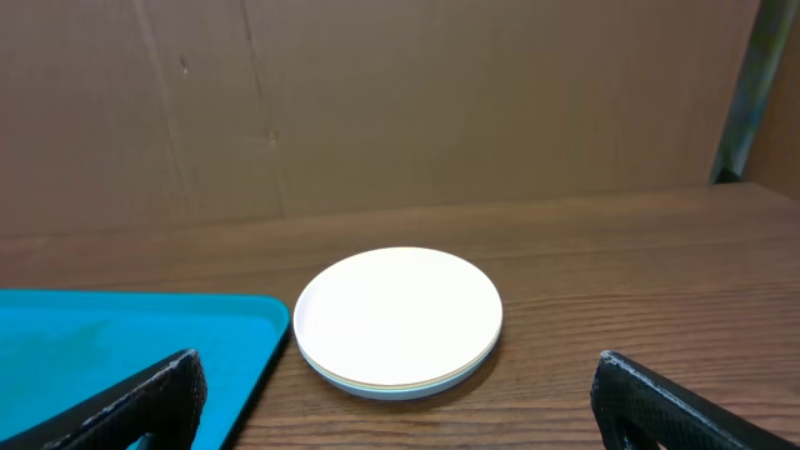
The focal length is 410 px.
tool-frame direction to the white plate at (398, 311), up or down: down
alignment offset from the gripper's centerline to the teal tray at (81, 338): 31.7 cm left, 20.1 cm down
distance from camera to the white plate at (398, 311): 38.8 cm
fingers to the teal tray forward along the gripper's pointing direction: 24.4 cm
